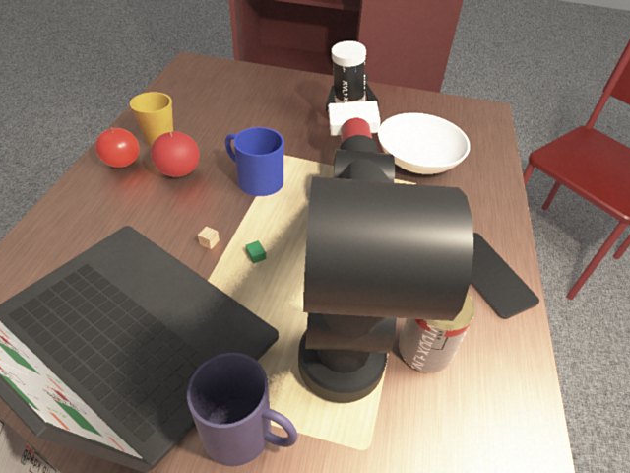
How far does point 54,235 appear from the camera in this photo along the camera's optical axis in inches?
29.00

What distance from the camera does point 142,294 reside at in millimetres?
651

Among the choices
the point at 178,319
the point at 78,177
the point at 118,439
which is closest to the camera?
the point at 118,439

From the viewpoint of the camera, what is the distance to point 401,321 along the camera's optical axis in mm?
647

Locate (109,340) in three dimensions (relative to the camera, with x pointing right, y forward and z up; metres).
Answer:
(-0.257, 0.600, -0.131)

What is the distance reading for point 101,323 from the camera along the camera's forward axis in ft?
2.019

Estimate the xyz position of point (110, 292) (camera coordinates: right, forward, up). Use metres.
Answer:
(-0.277, 0.650, -0.076)

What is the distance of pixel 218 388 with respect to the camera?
1.722 feet

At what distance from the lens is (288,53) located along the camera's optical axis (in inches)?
75.41

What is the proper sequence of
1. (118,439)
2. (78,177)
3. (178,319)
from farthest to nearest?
(78,177) → (178,319) → (118,439)

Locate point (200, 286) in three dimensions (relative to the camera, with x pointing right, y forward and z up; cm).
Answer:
(-16.0, 66.3, -7.0)

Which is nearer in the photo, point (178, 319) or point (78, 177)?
point (178, 319)

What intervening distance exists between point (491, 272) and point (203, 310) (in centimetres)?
43.4

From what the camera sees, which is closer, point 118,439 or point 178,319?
point 118,439

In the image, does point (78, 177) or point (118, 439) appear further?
point (78, 177)

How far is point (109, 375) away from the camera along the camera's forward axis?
567 mm

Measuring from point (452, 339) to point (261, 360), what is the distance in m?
0.242

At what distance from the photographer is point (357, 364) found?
543 mm

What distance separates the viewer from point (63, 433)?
1.180 feet

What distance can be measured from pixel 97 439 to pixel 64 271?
0.326 m

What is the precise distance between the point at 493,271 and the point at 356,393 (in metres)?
0.310

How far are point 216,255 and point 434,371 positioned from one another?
362mm

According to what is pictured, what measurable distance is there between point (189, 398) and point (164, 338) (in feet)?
0.553
